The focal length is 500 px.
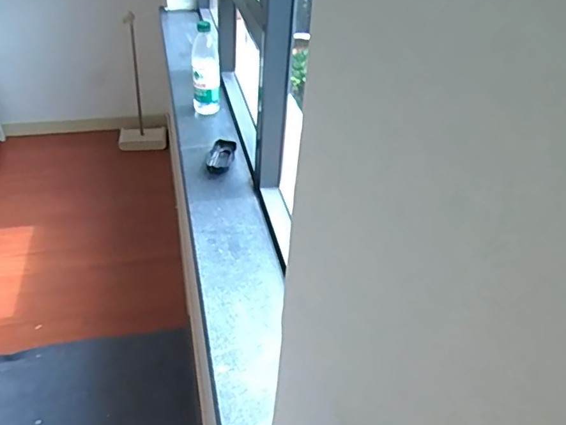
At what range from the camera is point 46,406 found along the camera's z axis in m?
1.627

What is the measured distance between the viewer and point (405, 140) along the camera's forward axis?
1.397 feet

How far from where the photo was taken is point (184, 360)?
1771mm

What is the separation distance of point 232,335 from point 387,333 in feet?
1.065

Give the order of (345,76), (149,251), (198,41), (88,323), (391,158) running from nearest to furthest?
(345,76)
(391,158)
(198,41)
(88,323)
(149,251)

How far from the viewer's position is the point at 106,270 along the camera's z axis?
2.139 metres

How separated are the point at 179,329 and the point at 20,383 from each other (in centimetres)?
54.5

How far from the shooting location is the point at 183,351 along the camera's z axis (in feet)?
5.906

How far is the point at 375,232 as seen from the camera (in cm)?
46.6

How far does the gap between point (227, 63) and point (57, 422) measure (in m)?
1.228

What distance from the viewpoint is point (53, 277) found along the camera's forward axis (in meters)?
2.071

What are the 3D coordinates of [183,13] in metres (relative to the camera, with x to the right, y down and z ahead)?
(-0.405, -0.806, 1.999)

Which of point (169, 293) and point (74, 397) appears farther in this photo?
point (169, 293)

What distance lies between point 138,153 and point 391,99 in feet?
8.569

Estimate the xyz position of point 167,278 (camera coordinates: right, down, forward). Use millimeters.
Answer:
(-485, 274, 2113)

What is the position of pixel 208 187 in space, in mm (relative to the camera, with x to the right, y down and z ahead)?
(-156, -53, 1056)

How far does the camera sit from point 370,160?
1.403 feet

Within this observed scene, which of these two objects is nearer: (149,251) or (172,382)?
(172,382)

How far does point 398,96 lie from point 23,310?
1932mm

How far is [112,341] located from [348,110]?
1.713 m

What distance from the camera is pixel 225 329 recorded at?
768mm

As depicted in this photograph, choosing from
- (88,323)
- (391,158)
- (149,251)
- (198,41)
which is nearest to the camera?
(391,158)
